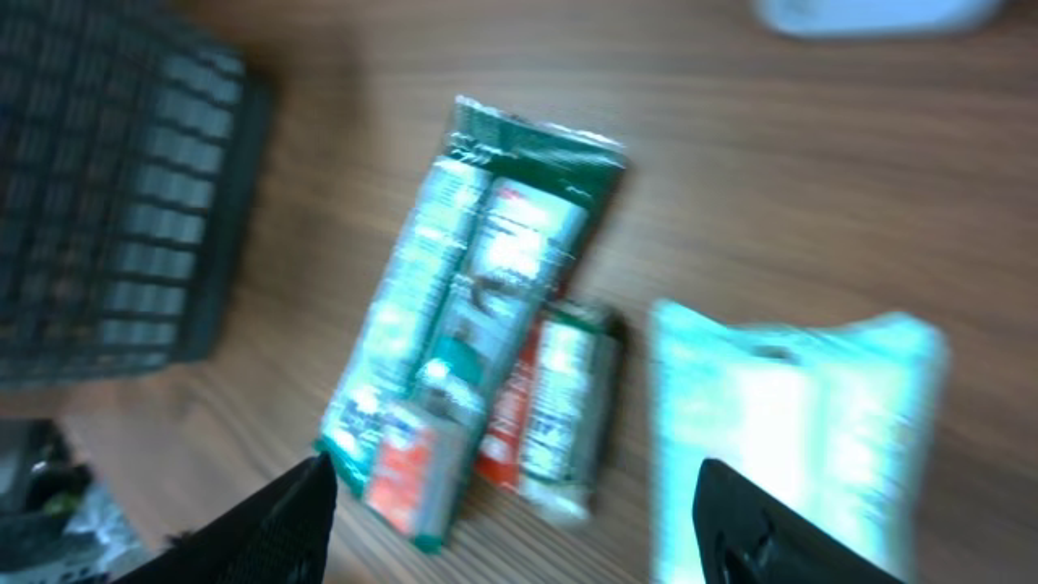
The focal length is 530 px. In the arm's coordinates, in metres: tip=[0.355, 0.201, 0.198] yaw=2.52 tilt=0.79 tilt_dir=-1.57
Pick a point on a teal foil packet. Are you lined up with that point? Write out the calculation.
Teal foil packet: pixel (795, 403)
Going straight down, the gripper lands at: (668, 440)
Offset right in the image: about 0.042 m
Offset up in the image: about 0.014 m
Image right, in the arm's axes = (cos(yaw), sin(yaw)) = (cos(2.52), sin(2.52)) = (-0.813, 0.582)
Image up, in the arm's axes = (-sin(yaw), cos(yaw)) = (-0.582, -0.813)
Move = offset right * image right + offset up * image up = 0.042 * (-0.813, 0.582) + 0.014 * (-0.582, -0.813) = (-0.042, 0.013) m
Goal = tip + move = (0.355, 0.201) + (-0.042, 0.013) = (0.313, 0.214) m
Distance to move = sqrt((-0.042)^2 + 0.013^2) = 0.044 m
Lined up (within 0.02 m)? 0.044 >= 0.02, so no
